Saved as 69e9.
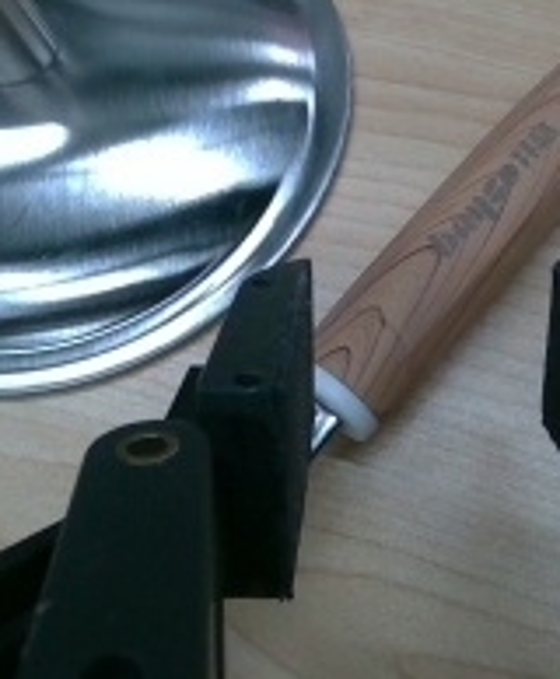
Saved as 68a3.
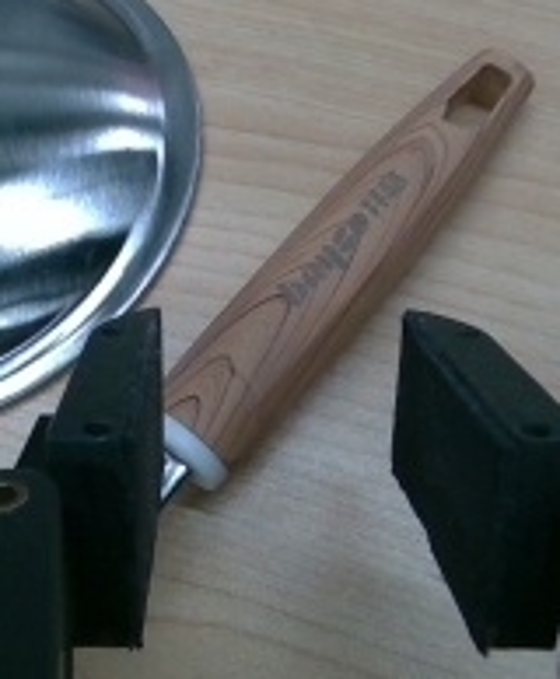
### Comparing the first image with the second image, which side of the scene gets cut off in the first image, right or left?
Right.

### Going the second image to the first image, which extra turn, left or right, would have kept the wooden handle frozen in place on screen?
Right.

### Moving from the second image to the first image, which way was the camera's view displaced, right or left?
Left.

